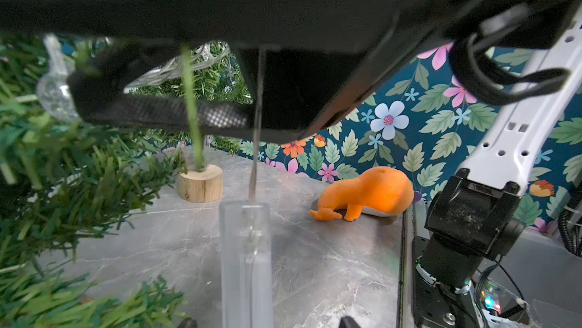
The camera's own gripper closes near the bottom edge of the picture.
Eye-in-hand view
[INFO] left or right from the fingertips to the orange plush toy: Right.
[INFO] forward gap from the gripper tips along the tool axis to the orange plush toy: 36.1 cm.
